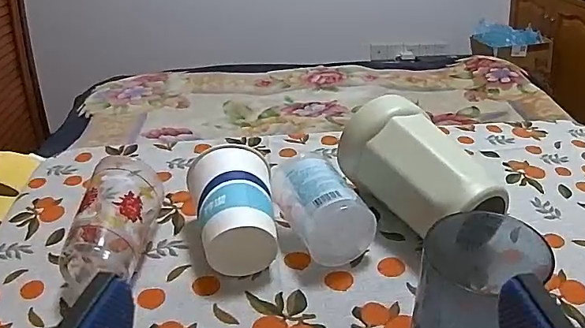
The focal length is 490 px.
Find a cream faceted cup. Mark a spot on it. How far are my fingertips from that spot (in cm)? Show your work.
Where the fingertips would meet: pixel (317, 271), depth ≈ 13.1 cm
Cream faceted cup: pixel (421, 169), depth ≈ 35.4 cm
Forward = object depth - fingertip depth = 35.4 - 13.1 = 22.3 cm
Right of the fingertips ≈ 7.6 cm
Down from the fingertips ≈ -1.7 cm
Distance = √(forward² + right² + down²) = √(22.3² + 7.6² + (-1.7)²) = 23.6 cm
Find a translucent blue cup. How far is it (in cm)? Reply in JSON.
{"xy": [462, 315], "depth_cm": 20.8}
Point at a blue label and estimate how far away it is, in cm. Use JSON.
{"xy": [322, 195], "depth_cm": 34.6}
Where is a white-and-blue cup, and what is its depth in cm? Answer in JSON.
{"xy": [231, 209], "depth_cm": 33.0}
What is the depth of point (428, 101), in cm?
135.6
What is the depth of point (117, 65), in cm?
222.6
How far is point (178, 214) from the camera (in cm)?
41.1
